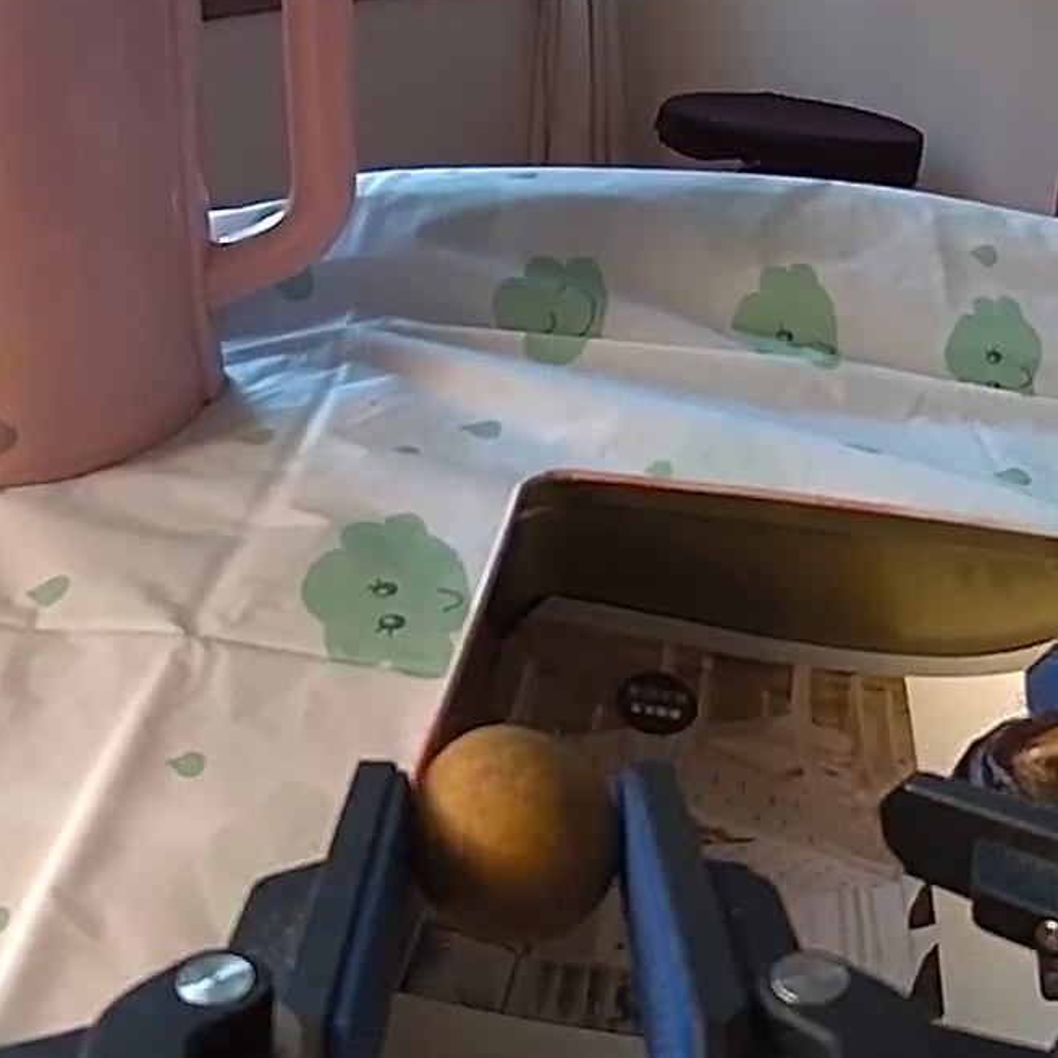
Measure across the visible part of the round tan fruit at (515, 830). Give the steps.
True span ≈ 2.7 cm
Edges: (512, 724), (520, 948)
Span in pixels = √((520 − 512)² + (948 − 724)²) = 224 px
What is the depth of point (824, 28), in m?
2.152
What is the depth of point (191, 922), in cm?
17.1
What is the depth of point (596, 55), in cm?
212.5
